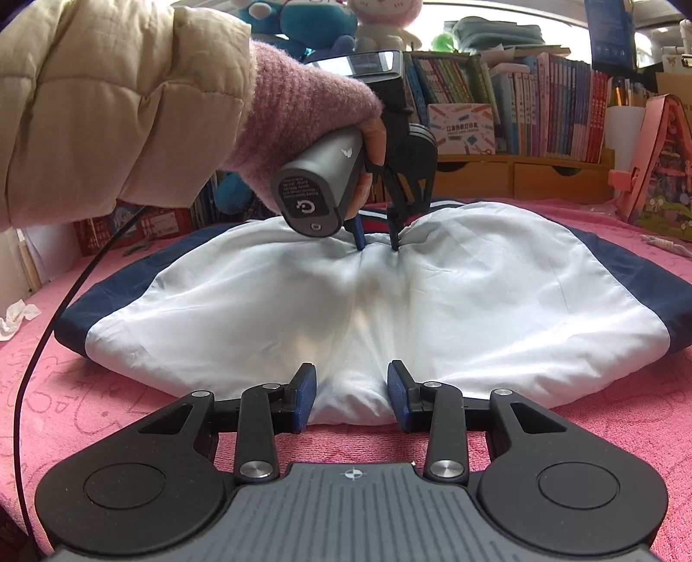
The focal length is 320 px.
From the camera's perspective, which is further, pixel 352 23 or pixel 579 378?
pixel 352 23

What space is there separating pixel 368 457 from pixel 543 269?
0.170 m

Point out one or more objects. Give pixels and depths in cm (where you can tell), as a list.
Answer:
- pink toy house (658,169)
- pink cuff (303,108): 13.0 cm
- black cable (52,324)
- white panel (433,303): 20.0 cm

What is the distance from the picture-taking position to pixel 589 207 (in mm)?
458

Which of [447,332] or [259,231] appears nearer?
[447,332]

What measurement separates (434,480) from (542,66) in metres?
0.695

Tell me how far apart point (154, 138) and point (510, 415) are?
13.6 cm

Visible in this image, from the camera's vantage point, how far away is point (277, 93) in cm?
11.6

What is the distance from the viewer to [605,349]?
0.431ft

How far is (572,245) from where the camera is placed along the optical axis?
0.668 feet

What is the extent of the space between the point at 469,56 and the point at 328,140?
56.2 centimetres

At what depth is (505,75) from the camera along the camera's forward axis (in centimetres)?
44.9

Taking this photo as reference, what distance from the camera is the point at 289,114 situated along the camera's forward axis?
0.416 ft

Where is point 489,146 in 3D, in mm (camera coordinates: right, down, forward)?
(241, -268, 494)

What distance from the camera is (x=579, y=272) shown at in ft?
0.606

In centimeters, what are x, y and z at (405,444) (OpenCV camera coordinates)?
(2.3, 6.5, 13.4)

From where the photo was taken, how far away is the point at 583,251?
19.6 cm

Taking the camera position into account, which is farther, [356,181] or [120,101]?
[356,181]
